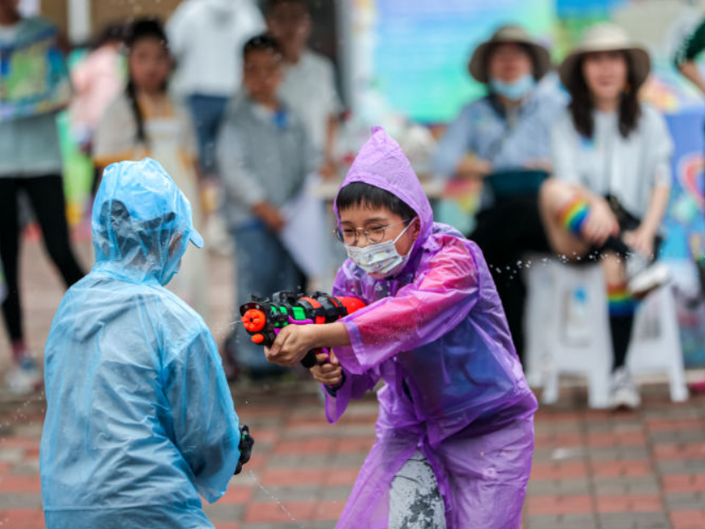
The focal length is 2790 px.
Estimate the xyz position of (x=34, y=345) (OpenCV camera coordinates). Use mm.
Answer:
(-1774, 453, 15569)

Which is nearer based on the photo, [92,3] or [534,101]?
[534,101]

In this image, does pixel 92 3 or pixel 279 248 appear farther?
pixel 92 3

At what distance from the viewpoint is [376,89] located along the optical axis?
1639 centimetres

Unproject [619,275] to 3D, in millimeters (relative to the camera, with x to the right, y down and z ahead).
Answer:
(1198, 50, 12501)

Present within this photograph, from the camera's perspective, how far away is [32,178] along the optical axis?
13.7 meters

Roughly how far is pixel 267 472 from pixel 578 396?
251 centimetres

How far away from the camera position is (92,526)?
584cm

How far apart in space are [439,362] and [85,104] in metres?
13.0

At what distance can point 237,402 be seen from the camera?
530 inches

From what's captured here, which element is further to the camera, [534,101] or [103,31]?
[103,31]

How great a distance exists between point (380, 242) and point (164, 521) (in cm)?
111

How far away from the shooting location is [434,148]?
14.0 metres

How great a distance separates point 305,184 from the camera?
1398 cm

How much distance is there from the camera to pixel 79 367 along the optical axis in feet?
19.7

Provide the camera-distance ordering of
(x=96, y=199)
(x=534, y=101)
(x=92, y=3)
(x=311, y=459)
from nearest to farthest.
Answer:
(x=96, y=199), (x=311, y=459), (x=534, y=101), (x=92, y=3)

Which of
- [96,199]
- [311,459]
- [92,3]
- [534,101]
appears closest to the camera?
[96,199]

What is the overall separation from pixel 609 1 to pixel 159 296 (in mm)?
9066

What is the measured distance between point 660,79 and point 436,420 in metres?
7.69

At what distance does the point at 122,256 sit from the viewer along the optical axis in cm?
619

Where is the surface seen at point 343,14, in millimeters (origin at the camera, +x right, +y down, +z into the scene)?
(-50, -1467, 16406)

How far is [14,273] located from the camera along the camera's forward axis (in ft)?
45.5

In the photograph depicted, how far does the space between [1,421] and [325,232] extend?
2.00 m
